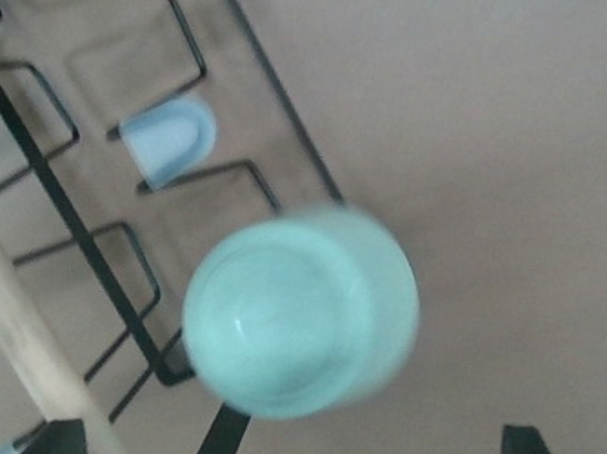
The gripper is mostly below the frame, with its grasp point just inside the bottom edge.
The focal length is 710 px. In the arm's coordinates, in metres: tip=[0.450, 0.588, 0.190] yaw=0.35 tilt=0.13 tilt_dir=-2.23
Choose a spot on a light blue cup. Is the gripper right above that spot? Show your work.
Light blue cup: at (302, 304)
Spot straight below the gripper: (332, 334)
Error right in the picture: about -0.009 m
Error up in the picture: about 0.010 m
Picture right, in the arm's axes = (cos(yaw), sin(yaw)) = (cos(0.35), sin(0.35)) = (0.939, 0.343)
Picture up, in the arm's axes = (-sin(yaw), cos(yaw)) = (-0.343, 0.939)
Move = error right * picture right + error up * picture up = -0.009 * (0.939, 0.343) + 0.010 * (-0.343, 0.939) = (-0.012, 0.006) m
Target = tip + move = (0.450, 0.588) + (-0.012, 0.006) = (0.438, 0.594) m
Distance to move = sqrt((-0.012)^2 + 0.006^2) = 0.013 m
Lined up (within 0.02 m)? 0.013 < 0.02, so yes
